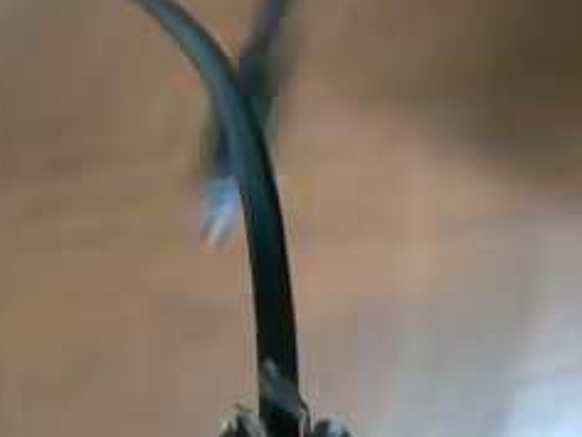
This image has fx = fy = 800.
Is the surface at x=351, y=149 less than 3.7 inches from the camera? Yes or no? no
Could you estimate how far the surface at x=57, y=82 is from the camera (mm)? 226 millimeters
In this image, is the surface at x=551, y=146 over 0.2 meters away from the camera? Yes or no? no
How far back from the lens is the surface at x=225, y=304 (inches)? 8.0 inches
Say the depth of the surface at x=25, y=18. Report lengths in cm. 23.1 centimeters
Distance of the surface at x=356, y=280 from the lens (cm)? 18.7 centimeters
